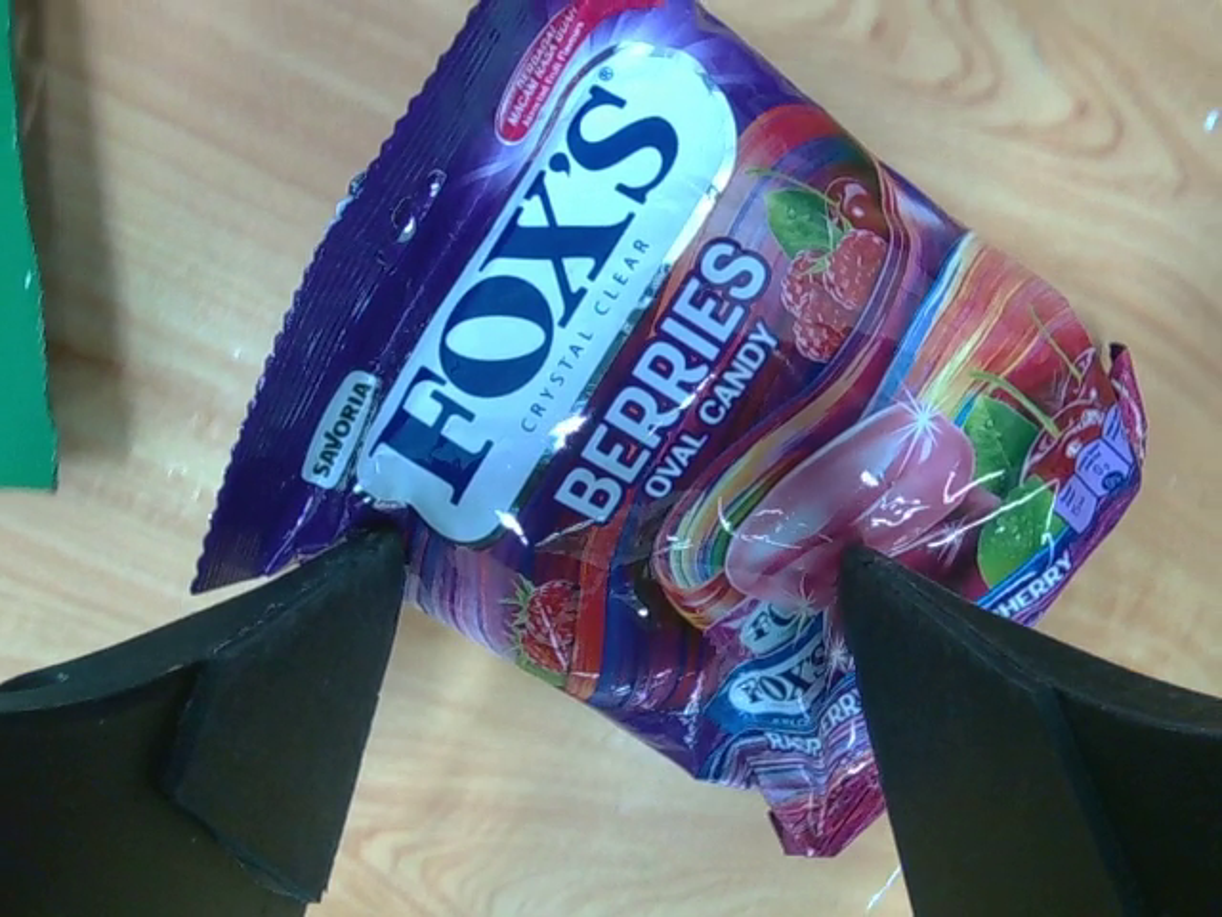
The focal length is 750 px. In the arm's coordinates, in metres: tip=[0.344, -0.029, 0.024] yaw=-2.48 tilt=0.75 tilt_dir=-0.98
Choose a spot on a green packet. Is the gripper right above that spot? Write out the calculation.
Green packet: pixel (27, 444)
Spot straight below the gripper: (619, 558)
Offset right in the picture ≈ -0.111 m
Offset up in the picture ≈ 0.022 m
Picture right, in the arm's axes = (cos(yaw), sin(yaw)) = (cos(-2.48), sin(-2.48)) = (-0.789, -0.614)
Picture up, in the arm's axes = (-sin(yaw), cos(yaw)) = (0.614, -0.789)
Move = offset right × picture right + offset up × picture up = -0.111 × (-0.789, -0.614) + 0.022 × (0.614, -0.789) = (0.101, 0.051) m
Target = tip + move = (0.344, -0.029) + (0.101, 0.051) = (0.445, 0.022) m
Length of the move = √(0.101² + 0.051²) = 0.113 m
Lined up (within 0.02 m)? 0.113 ≥ 0.02, so no
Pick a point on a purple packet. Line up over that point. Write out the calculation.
Purple packet: pixel (631, 335)
Spot straight below the gripper: (619, 558)
Offset right in the picture ≈ 0.000 m
Offset up in the picture ≈ 0.043 m
Picture right, in the arm's axes = (cos(yaw), sin(yaw)) = (cos(-2.48), sin(-2.48)) = (-0.789, -0.614)
Picture up, in the arm's axes = (-sin(yaw), cos(yaw)) = (0.614, -0.789)
Move = offset right × picture right + offset up × picture up = 0.000 × (-0.789, -0.614) + 0.043 × (0.614, -0.789) = (0.026, -0.034) m
Target = tip + move = (0.344, -0.029) + (0.026, -0.034) = (0.370, -0.063) m
Length of the move = √(0.026² + (-0.034)²) = 0.043 m
Lined up to begin with (within 0.02 m)? 0.043 ≥ 0.02, so no
